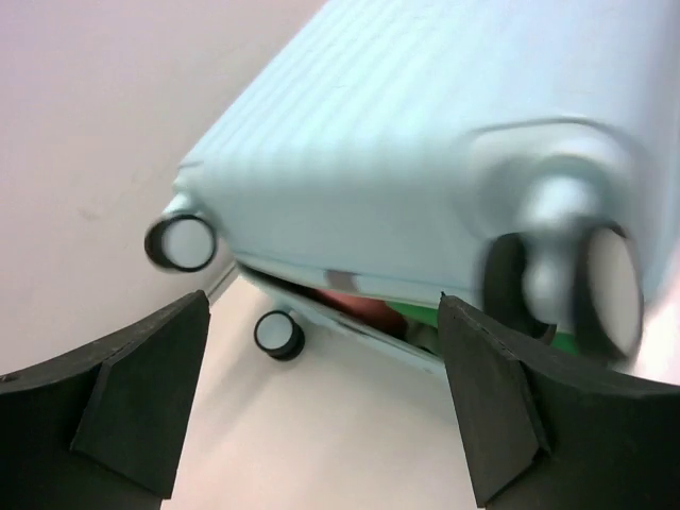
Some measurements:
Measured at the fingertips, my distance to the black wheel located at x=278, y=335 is 38.9 centimetres.
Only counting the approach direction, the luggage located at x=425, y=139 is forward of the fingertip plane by 10.8 centimetres.
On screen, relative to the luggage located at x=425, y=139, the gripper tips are lower.
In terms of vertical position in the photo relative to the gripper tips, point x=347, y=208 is further up.
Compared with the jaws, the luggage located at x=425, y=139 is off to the right.
